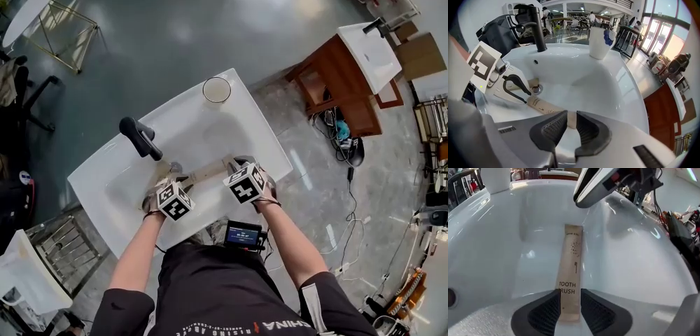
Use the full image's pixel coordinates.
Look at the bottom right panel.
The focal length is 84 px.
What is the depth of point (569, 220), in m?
0.22
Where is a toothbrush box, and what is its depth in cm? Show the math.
Position in the image: (573, 255)
Edges: (558, 273), (580, 273)
Span in pixels = 580 - 558 = 22 px
Real span ~ 4.2 cm
Depth = focal length * real span / span in pixels = 84 * 4.2 / 22 = 16.0 cm
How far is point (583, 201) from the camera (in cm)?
14.4
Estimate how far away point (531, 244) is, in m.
0.20
